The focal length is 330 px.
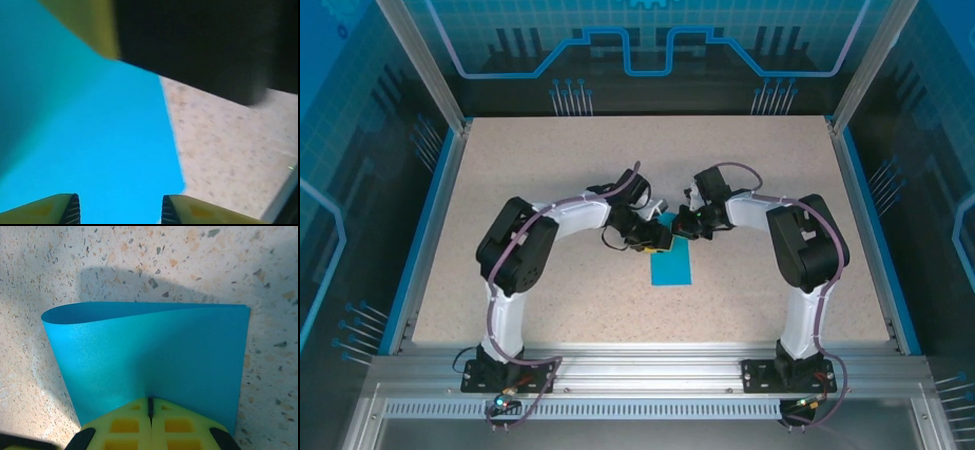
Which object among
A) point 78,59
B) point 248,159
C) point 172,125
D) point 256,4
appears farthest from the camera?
point 248,159

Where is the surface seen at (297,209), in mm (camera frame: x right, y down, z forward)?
(162, 106, 379)

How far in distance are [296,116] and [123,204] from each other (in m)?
0.220

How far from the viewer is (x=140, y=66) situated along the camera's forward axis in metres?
0.071

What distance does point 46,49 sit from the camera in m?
0.097

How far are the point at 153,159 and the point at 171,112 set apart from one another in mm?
24

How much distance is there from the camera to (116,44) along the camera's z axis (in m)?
0.068

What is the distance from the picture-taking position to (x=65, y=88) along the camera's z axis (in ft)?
0.351

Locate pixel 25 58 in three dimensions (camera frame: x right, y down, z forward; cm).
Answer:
(-3.7, -1.6, 9.3)

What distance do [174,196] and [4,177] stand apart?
53 millimetres

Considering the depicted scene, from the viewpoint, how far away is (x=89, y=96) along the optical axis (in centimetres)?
11.6

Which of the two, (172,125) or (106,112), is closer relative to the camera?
(106,112)

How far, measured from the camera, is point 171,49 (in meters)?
0.066

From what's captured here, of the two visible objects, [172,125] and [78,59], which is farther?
[172,125]

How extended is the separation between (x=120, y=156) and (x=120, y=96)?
2.7cm

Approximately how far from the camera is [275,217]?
0.363m

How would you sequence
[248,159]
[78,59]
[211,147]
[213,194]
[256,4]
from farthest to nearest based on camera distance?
[248,159]
[213,194]
[211,147]
[78,59]
[256,4]

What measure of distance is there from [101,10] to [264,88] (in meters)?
0.037

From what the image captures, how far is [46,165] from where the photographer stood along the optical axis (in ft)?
0.364

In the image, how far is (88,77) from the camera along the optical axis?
113 mm

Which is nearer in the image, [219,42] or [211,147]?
[219,42]

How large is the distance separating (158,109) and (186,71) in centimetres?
8.1

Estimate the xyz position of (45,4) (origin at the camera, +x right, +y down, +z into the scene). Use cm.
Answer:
(-2.6, -2.7, 7.9)
